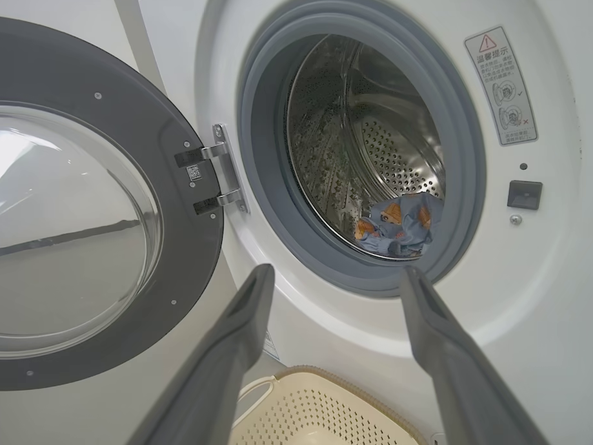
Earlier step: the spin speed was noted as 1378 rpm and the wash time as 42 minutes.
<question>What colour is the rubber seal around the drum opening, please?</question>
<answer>Bluish grey.</answer>
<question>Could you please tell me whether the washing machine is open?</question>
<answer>Yes, it is.</answer>
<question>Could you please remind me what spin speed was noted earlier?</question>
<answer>1378 rpm.</answer>
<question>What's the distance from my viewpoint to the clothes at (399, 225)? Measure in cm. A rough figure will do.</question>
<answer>About 54cm from the camera.</answer>
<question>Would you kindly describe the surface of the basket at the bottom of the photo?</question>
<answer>It is perforated with many small holes.</answer>
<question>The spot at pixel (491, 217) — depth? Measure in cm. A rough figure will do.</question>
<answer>26cm from the camera.</answer>
